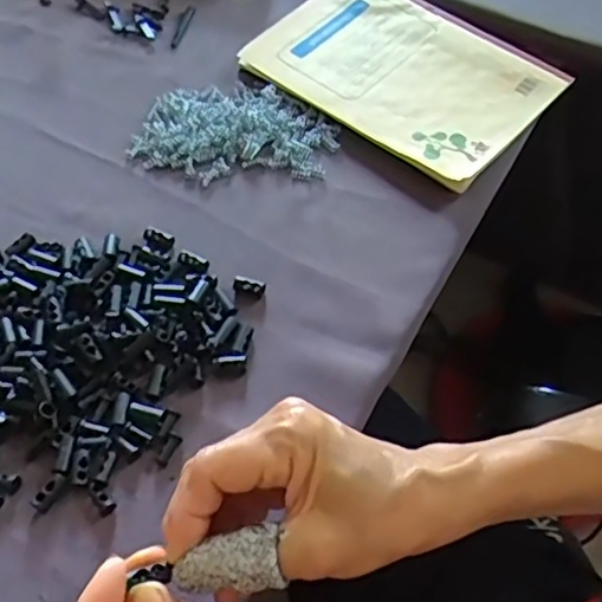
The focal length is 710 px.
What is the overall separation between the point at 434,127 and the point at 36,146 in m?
0.28

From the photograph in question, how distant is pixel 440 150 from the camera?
46.8 cm

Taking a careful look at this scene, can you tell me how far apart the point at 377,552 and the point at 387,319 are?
153 mm

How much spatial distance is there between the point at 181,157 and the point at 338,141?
109mm

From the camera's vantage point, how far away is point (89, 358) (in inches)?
15.38

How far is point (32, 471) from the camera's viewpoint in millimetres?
367

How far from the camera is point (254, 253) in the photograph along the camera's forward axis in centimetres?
43.7

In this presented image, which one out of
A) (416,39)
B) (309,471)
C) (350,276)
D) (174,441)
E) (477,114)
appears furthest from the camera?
(416,39)

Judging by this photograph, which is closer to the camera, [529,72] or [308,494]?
[308,494]

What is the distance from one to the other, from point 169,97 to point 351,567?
14.42 inches

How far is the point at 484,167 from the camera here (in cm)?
46.0

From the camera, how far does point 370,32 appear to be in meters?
0.54

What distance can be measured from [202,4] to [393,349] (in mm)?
365

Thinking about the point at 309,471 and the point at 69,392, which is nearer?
the point at 309,471

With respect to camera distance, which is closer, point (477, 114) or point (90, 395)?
point (90, 395)

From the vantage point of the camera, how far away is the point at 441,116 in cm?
48.9

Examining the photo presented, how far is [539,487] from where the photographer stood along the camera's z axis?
308 millimetres

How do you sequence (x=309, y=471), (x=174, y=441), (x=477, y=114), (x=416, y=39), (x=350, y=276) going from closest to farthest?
(x=309, y=471)
(x=174, y=441)
(x=350, y=276)
(x=477, y=114)
(x=416, y=39)

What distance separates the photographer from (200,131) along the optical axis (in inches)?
19.45

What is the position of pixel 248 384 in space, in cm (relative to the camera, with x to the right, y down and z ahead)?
(-2.8, 4.5, 38.9)

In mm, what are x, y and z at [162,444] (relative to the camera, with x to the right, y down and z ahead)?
(-70, 73, 369)

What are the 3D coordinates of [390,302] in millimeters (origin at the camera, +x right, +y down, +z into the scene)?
(53, 1, 416)

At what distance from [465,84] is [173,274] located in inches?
10.07
